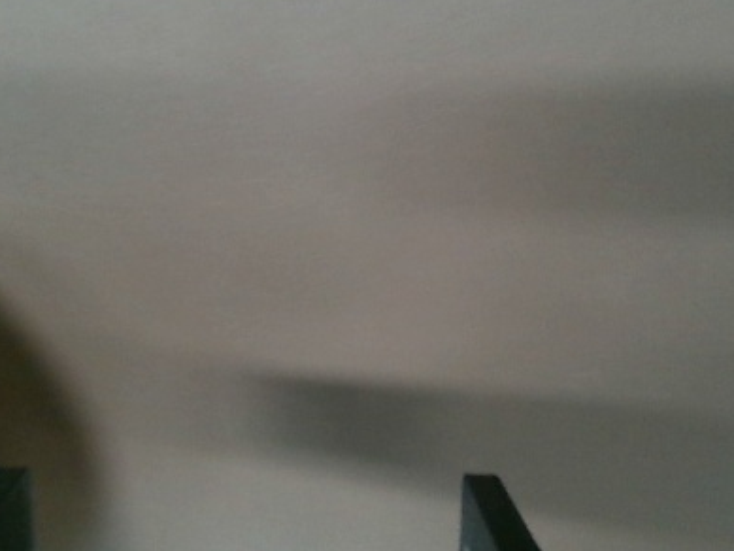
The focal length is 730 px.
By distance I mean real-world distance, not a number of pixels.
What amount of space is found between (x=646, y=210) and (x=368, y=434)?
0.10 m

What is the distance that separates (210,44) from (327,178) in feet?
0.15

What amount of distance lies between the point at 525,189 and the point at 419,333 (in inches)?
1.84

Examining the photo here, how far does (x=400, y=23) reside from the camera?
16.8cm

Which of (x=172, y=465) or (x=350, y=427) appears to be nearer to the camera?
(x=350, y=427)

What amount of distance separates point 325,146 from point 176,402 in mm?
94

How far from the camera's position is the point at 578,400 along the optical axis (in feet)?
0.63

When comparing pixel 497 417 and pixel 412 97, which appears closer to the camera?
pixel 412 97

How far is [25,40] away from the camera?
19.0 cm

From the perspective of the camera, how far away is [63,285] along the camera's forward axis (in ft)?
0.71

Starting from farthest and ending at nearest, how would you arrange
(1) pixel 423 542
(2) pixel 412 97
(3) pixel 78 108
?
1. (1) pixel 423 542
2. (3) pixel 78 108
3. (2) pixel 412 97

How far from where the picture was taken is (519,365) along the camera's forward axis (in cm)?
19.2

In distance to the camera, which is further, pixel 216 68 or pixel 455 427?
pixel 455 427

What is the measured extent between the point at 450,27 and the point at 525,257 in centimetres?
5.8

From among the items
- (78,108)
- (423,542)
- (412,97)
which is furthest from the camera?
(423,542)

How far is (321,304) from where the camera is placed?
19.9 centimetres

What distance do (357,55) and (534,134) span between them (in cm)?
4.6

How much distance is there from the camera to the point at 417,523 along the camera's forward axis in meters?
0.22

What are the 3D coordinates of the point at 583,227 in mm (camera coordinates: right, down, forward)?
(51, -12, 176)

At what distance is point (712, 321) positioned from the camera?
0.583 feet

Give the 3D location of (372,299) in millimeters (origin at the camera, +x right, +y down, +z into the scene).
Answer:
(1, 6, 195)

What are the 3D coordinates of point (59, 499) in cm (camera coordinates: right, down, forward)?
(-10.6, 7.7, 24.8)

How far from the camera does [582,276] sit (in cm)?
18.0
